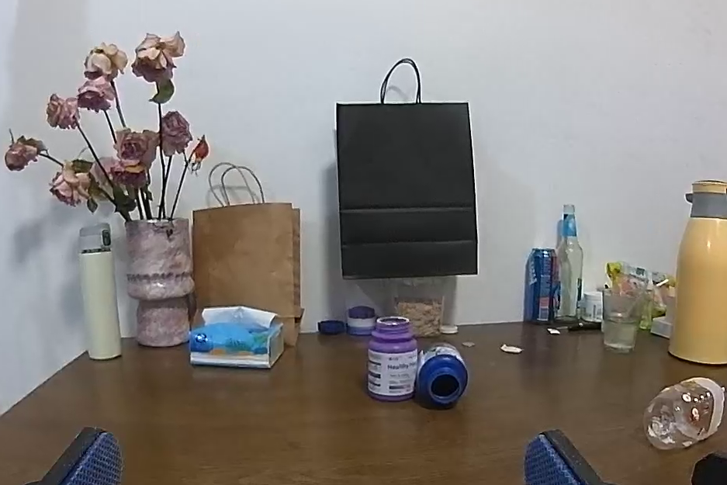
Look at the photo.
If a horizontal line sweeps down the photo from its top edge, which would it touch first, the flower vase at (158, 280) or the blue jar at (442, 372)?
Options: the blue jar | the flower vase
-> the flower vase
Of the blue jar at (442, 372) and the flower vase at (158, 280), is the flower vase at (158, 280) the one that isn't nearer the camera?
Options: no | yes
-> yes
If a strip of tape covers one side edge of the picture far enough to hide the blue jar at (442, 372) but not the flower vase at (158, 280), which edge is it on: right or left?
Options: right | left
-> right
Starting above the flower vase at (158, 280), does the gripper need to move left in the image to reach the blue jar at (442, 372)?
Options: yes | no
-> no
